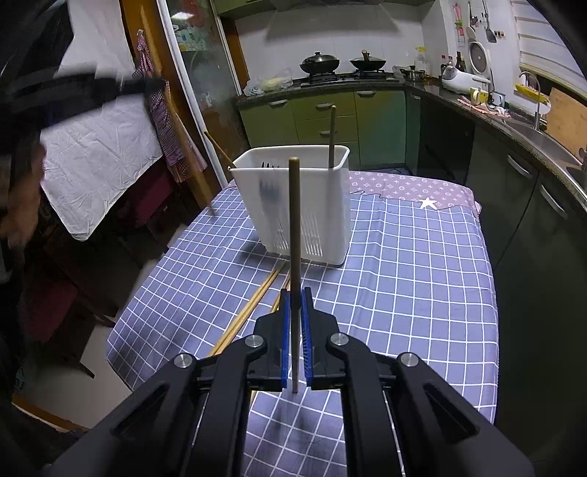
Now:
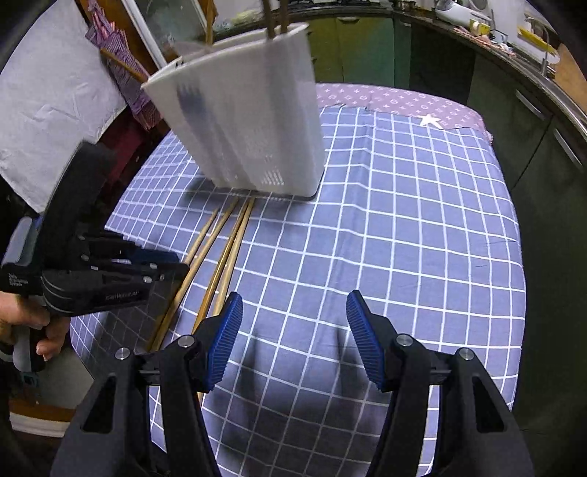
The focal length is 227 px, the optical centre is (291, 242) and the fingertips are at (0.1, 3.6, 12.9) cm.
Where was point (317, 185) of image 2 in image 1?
[344, 257]
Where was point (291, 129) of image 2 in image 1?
[334, 220]
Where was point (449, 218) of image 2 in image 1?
[435, 278]
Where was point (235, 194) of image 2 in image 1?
[283, 259]
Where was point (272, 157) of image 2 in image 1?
[318, 237]
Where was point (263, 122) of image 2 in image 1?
[316, 213]
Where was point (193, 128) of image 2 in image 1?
[264, 209]
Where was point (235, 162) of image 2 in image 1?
[290, 237]
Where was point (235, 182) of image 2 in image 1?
[286, 250]
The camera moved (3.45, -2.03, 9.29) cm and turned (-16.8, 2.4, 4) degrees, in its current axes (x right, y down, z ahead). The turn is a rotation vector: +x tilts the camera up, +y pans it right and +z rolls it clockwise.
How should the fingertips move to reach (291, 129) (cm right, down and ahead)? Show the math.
In image 1: (334, 220)
Lens distortion: small
Corrected for the turn = (334, 220) rotated by (16.8, -2.4, -4) degrees = (323, 146)
Shift in x = 323 − 291 = 32 px
Pixels from centre = 323 − 291 = 32 px
Depth = (focal length × move right − pixels from centre × move ahead) / shift = (227 × 3.45 − 32 × 9.29) / 32 = (783.15 − 297.28) / 32 = 485.87 / 32 = 15.2 cm
Right of the camera ≈ 0.0 cm
Down from the camera ≈ -8.3 cm
From the fingertips = (right, down, depth) − fingertips = (0.0, -8.3, 15.2) − (0.1, 3.6, 12.9) = (-0.1, -11.9, 2.3) cm
Between the fingers? no
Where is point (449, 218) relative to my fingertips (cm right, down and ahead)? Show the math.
In image 1: (435, 278)
Lens distortion: too large to triangulate
Depth ≈ 18.0 cm
Right of the camera ≈ 15.2 cm
Down from the camera ≈ -2.4 cm
From the fingertips = (right, down, depth) − fingertips = (15.2, -2.4, 18.0) − (0.1, 3.6, 12.9) = (15.1, -6.0, 5.1) cm
Between the fingers? no
